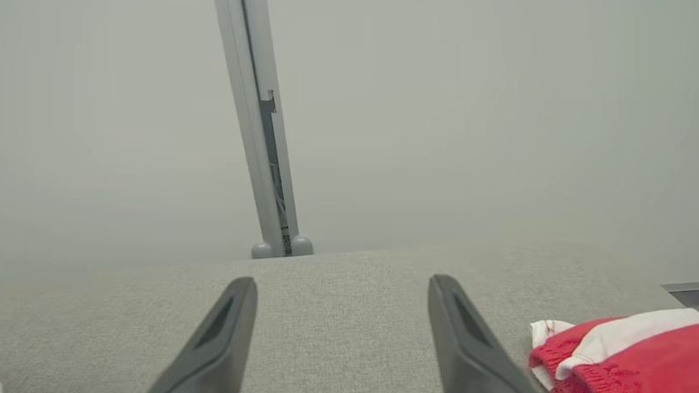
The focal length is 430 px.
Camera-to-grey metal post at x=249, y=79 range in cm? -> 68.7
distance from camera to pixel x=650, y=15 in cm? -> 67.0
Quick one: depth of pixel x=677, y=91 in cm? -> 71.3
